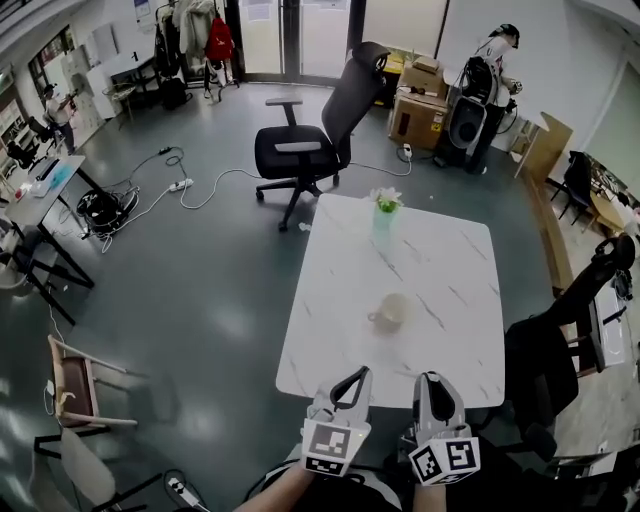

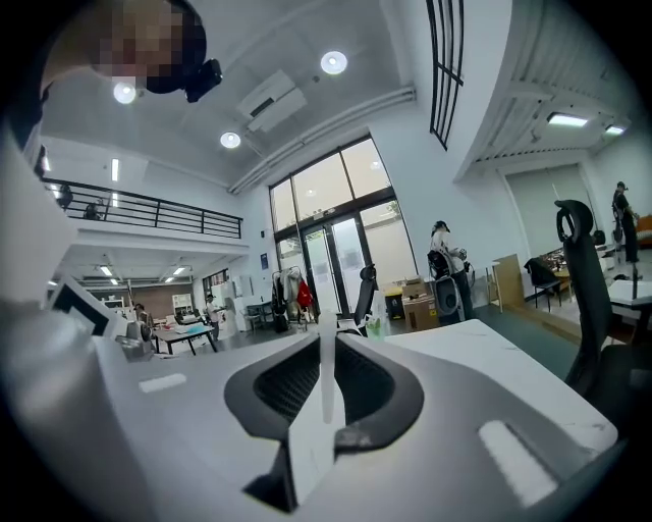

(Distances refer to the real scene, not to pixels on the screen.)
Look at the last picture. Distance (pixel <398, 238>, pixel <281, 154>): 3.7 meters
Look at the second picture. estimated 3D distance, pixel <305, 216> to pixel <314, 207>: 0.4 meters
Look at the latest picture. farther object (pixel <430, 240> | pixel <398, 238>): Pixel <398, 238>
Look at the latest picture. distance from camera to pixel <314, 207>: 3.9 meters
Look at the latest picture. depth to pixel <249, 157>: 4.2 meters
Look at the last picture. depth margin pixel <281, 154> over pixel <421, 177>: 1.1 meters
